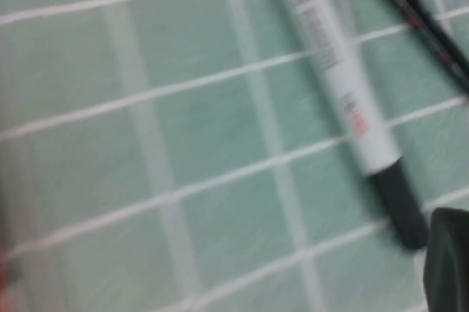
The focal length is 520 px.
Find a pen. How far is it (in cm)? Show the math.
Location: (335, 61)
Edge pixels: (328, 98), (364, 82)
Size in pixels = √((364 − 328)² + (98 − 82)²) = 39 px
Actual size ≈ 1.6 cm
Depth = focal length × actual size / size in pixels = 520 × 1.6 / 39 = 21.3 cm
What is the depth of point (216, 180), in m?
0.202
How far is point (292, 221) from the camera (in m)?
0.208
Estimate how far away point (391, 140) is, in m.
0.218
